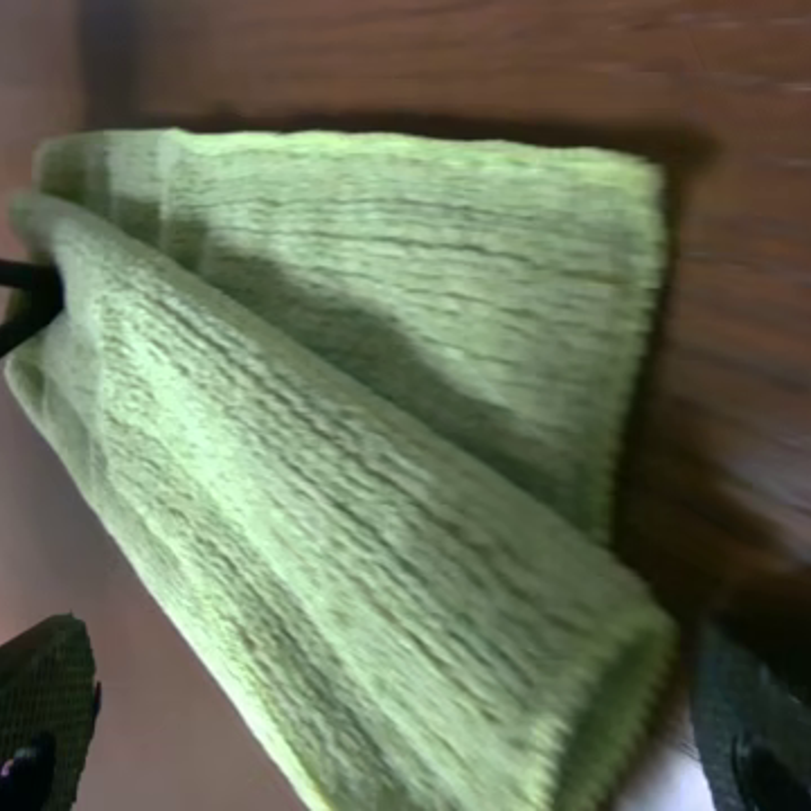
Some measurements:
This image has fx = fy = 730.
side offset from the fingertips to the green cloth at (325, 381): left by 0.4 inches
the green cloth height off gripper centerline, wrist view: up by 0.8 inches
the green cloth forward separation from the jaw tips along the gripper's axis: 2.0 inches
